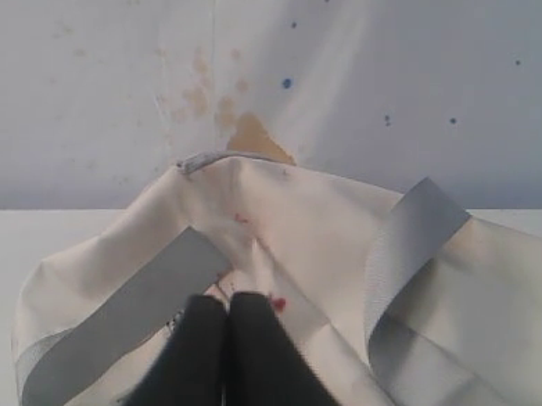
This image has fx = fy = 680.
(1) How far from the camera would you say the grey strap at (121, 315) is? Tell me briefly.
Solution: About 43.5 cm from the camera.
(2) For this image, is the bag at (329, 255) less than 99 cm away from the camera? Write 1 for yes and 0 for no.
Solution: 1
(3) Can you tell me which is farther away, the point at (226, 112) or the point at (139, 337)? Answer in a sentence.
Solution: The point at (226, 112) is more distant.
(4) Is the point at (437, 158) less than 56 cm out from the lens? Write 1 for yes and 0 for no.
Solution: 0
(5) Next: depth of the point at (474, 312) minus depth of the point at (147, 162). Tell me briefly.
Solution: -39.2 cm, approximately.
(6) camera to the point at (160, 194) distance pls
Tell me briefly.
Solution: Depth: 46.7 cm.
